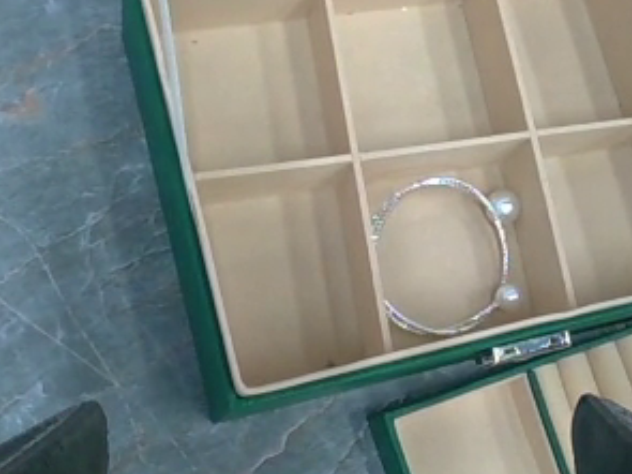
> How far is the spot at <562, 337> from me, looking through this camera? Answer in a sentence.
Its depth is about 31.1 cm.
> How far is the spot at <562, 337> located from the spot at <438, 449>? Tell me briefly.
Best guess: 7.3 cm.
> What's the depth to the spot at <328, 58>? Tell me briefly.
Somewhere near 35.9 cm.
> Range to the spot at <215, 245>? Tell me briefly.
34.7 cm or so.
> How far off is the spot at <16, 346> from whoever took this picture? Tell me briefly.
Around 32.4 cm.
> How far apart are the spot at <16, 346> and the spot at <215, 245> in real space, point to point? Tell me briefly.
8.7 cm or so.
